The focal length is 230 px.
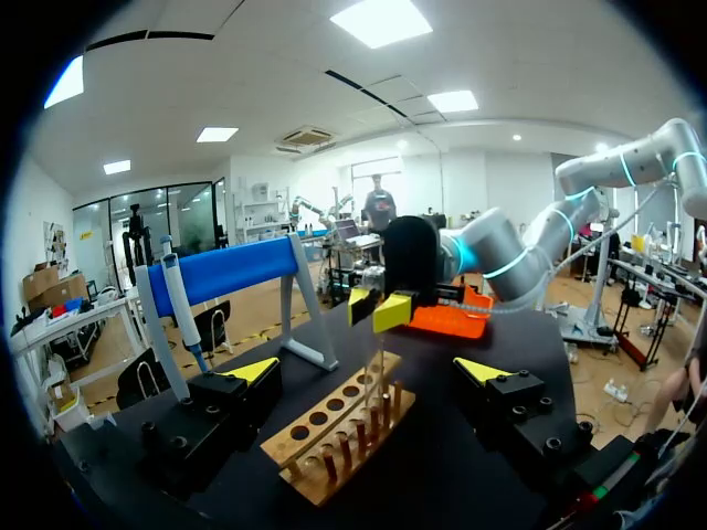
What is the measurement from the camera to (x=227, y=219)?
4.33 meters

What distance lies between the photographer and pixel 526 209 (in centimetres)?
396.9

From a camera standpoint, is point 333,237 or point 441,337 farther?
point 333,237

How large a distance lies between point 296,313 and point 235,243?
2.86 meters

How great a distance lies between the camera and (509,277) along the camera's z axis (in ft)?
1.17

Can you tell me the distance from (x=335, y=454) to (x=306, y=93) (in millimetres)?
3155

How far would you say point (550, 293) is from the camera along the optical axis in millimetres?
2552

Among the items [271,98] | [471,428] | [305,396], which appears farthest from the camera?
[271,98]

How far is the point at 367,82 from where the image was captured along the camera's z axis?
1995 millimetres

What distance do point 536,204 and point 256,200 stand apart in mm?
5875

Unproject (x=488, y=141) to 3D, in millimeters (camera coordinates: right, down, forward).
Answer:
(2449, -2680, 3620)

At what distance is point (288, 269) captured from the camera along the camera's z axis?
402mm

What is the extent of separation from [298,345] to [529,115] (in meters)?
4.01

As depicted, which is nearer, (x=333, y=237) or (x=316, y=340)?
(x=316, y=340)

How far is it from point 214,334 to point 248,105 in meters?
2.74

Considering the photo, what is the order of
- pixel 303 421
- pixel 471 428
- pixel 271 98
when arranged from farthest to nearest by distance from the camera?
pixel 271 98 > pixel 471 428 > pixel 303 421

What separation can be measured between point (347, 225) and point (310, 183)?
3699mm

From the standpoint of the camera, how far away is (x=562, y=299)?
2302 millimetres

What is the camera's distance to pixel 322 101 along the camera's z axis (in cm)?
239.0

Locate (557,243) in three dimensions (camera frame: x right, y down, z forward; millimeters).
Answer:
(391, -68, 357)

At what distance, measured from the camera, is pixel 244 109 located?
7.152ft

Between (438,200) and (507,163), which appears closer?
(507,163)

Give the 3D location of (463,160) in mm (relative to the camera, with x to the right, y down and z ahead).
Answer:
(2172, -2574, 4418)
